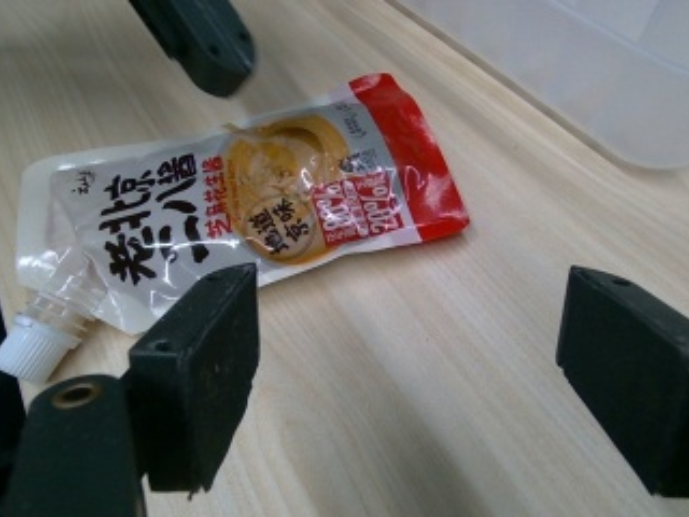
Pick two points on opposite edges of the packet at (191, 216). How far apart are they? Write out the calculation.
Real size ≈ 16.4 cm
Endpoints: (19, 278), (429, 132)
Size in the image = √((429 − 19)² + (278 − 132)²) = 435 px
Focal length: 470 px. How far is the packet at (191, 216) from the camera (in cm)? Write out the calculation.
Depth = focal length × real size ÷ size in the image = 470 × 16.4 ÷ 435 = 17.7 cm
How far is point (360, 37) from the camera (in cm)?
24.7
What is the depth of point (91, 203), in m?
0.179
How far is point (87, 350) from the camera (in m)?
0.166
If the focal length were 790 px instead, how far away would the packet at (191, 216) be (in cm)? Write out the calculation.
Depth = focal length × real size ÷ size in the image = 790 × 16.4 ÷ 435 = 29.8 cm
